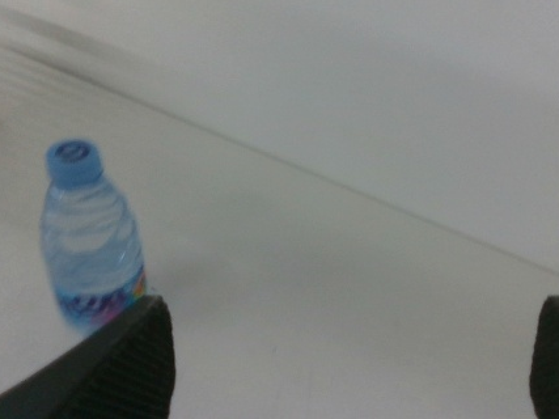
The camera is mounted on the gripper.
How big is the sideways gap from the hand to the blue cap, and which way in metres? Count left as positive. 0.153
How big is the sideways gap from the hand to the bottle, and which way in metres? Use signs: + is left. 0.154
Tell me how much farther the gripper must advance to line up with the bottle. (Unit: metres) 0.239
